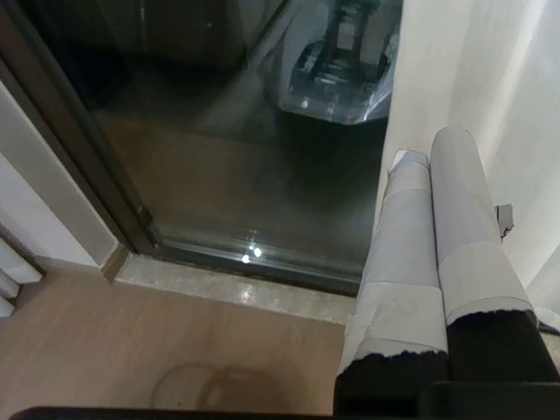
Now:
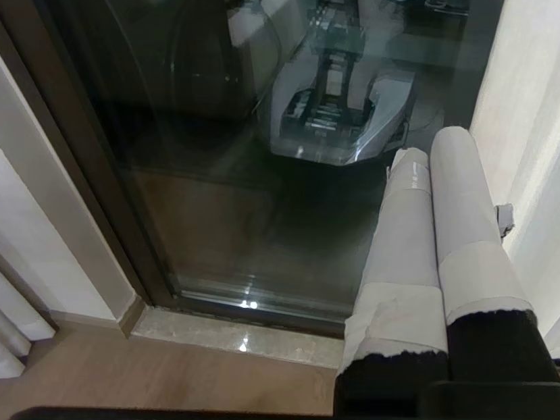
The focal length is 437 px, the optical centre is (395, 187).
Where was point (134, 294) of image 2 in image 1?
[116, 242]
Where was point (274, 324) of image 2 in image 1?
[256, 275]
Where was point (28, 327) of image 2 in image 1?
[14, 271]
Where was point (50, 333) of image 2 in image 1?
[37, 277]
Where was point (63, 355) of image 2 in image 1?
[51, 296]
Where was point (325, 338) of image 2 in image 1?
[309, 290]
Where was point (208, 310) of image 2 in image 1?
[193, 260]
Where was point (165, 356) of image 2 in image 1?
[150, 303]
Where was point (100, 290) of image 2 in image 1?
[82, 237]
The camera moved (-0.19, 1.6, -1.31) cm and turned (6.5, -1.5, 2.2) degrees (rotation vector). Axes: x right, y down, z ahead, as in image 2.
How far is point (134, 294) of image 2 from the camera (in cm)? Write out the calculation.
Match in image 1: (116, 242)
Lens distortion: small
With the camera's turn undone = (116, 242) rotated by (-6.5, 1.5, -2.2) degrees = (129, 303)
Shift in y = 303 − 294 = 9 px, too small to triangulate
Depth ≈ 113.0 cm
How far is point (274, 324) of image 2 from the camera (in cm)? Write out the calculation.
Match in image 1: (256, 275)
Lens distortion: small
With the camera's turn undone = (256, 275) rotated by (-6.5, 1.5, -2.2) degrees = (269, 332)
Shift in y = 332 − 324 = 8 px, too small to triangulate
Depth ≈ 112.8 cm
